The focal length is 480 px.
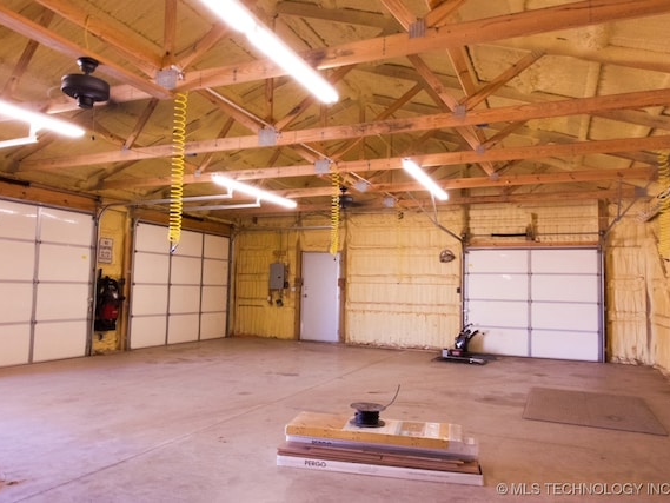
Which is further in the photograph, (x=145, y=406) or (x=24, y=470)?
(x=145, y=406)

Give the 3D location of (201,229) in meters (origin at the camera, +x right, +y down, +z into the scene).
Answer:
(-3.68, -0.62, 13.29)

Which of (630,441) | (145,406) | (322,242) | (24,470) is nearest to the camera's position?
(24,470)

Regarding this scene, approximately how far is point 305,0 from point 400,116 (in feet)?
12.8

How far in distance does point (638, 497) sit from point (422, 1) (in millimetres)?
5033

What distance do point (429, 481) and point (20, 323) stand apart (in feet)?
27.1

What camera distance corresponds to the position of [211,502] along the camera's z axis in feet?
11.0

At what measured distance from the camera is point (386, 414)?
5.82 metres

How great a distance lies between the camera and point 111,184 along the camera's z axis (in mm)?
9881

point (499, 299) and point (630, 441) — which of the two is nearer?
point (630, 441)

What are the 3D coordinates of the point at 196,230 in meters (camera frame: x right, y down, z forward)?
(-3.78, -0.58, 13.07)

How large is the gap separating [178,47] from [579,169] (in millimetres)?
7811

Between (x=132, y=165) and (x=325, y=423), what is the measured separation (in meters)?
7.91

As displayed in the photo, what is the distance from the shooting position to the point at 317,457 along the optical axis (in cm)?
403

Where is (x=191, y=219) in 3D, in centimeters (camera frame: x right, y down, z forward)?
(-383, -85, 1283)

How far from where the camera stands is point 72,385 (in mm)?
6997

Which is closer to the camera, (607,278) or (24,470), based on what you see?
(24,470)

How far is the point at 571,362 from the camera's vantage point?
412 inches

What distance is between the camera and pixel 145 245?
11600mm

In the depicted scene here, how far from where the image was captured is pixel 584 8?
11.2 feet

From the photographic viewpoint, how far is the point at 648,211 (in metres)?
9.62

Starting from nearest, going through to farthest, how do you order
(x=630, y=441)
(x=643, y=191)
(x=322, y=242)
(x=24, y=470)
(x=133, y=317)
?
(x=24, y=470) → (x=630, y=441) → (x=643, y=191) → (x=133, y=317) → (x=322, y=242)

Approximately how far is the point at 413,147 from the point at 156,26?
501 cm
